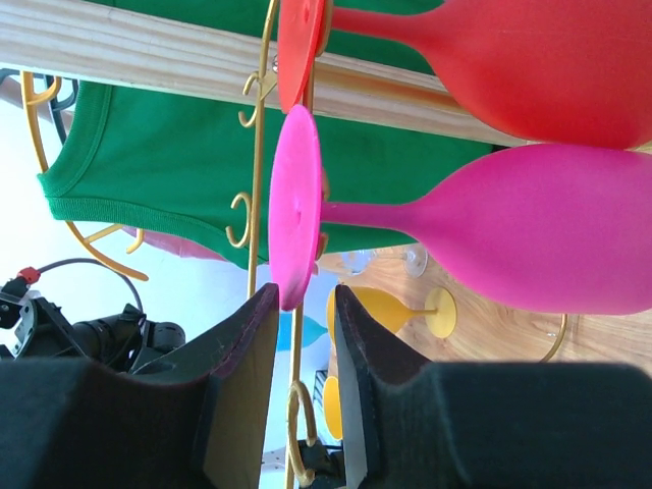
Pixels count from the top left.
<question>Note to self: check how much farther pixel <78, 229> is from the camera than pixel <466, 57>. In meters, please.</question>
<answer>0.224 m, approximately.</answer>
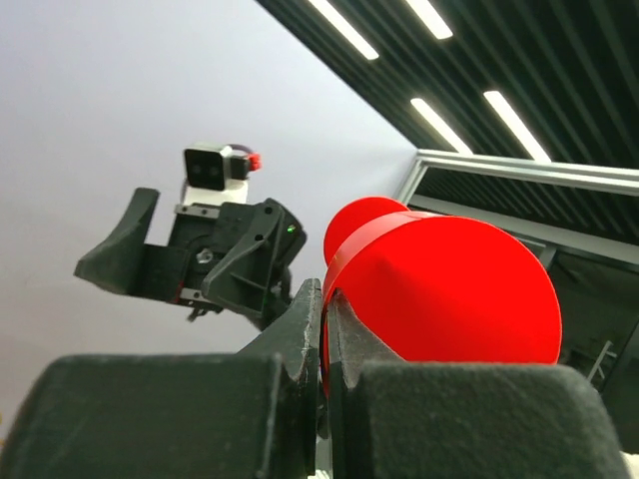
<question>Note to self: check how much farther pixel <602, 272> is from the camera than pixel <332, 33>. In meters, please.</question>
<answer>0.871 m, approximately.</answer>
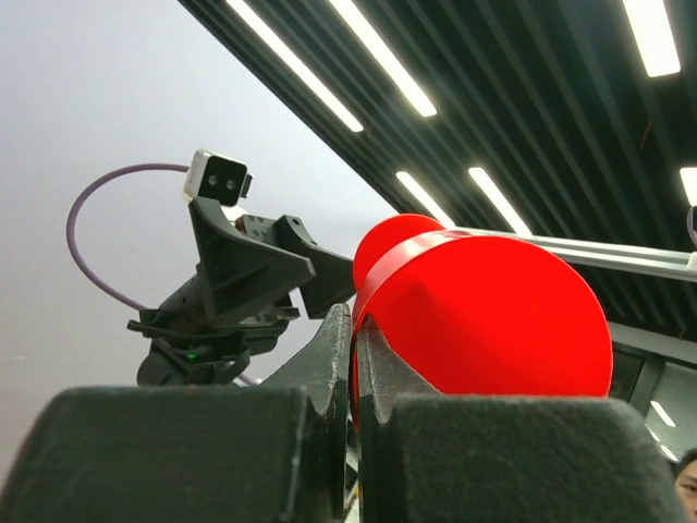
<question>Note to self: check how much farther pixel <314, 292> is from the camera than pixel <416, 494>. In meters, please.</question>
<answer>0.326 m, approximately.</answer>
